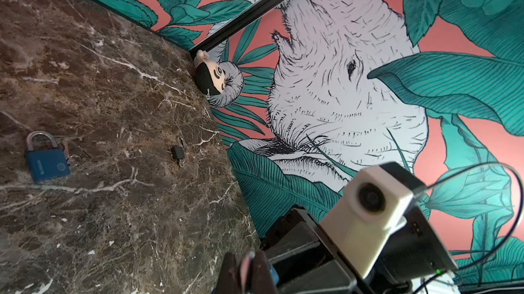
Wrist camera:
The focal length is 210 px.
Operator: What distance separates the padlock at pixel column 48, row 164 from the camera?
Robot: 27.3 centimetres
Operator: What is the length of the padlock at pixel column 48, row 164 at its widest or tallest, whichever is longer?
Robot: 6.5 centimetres
